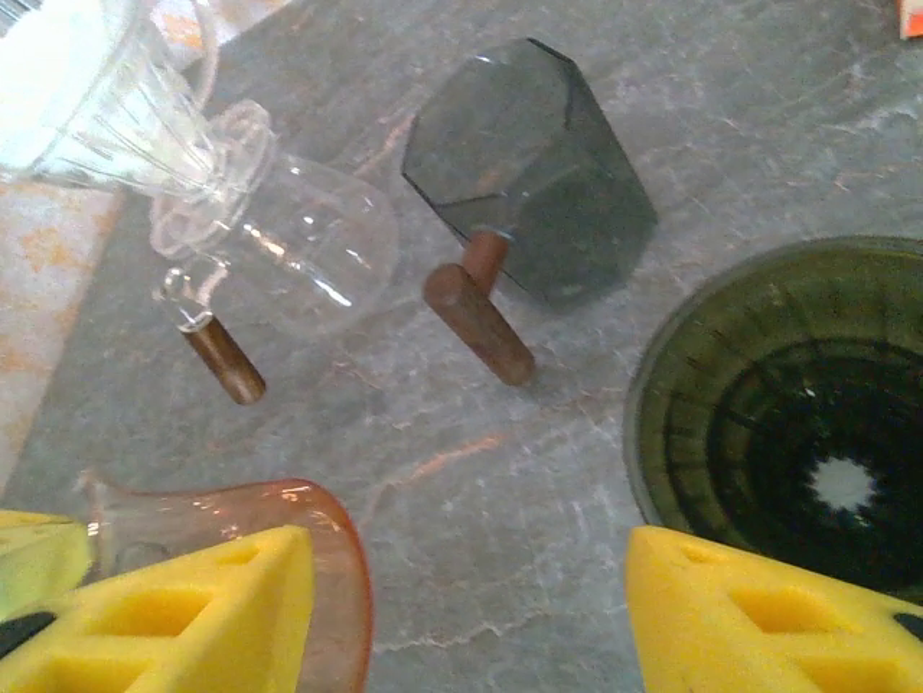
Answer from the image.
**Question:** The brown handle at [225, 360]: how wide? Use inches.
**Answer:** 0.8 inches

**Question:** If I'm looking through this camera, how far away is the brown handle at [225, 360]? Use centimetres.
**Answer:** 32.7 centimetres

